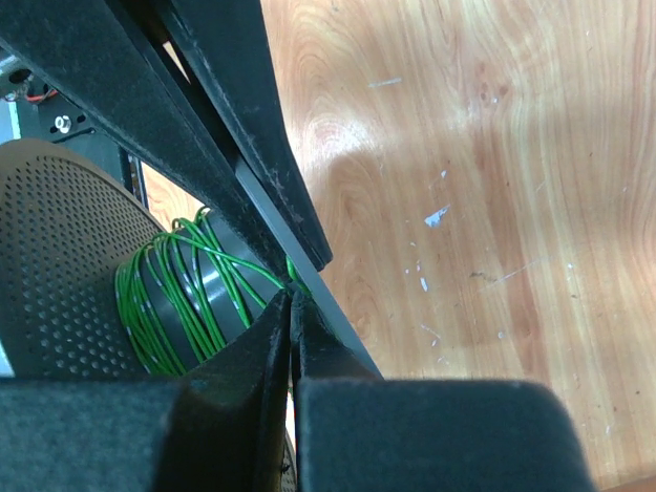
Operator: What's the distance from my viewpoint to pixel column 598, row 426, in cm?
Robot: Around 26.0 centimetres.
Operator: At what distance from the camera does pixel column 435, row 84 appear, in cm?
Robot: The depth is 28.2 centimetres.
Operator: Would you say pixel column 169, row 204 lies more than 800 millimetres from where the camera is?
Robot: no
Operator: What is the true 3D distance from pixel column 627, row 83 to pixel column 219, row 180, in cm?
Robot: 24.7 centimetres or so.
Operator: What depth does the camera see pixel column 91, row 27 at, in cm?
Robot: Its depth is about 6.9 centimetres.
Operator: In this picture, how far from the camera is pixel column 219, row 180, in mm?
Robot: It's 97 millimetres away.
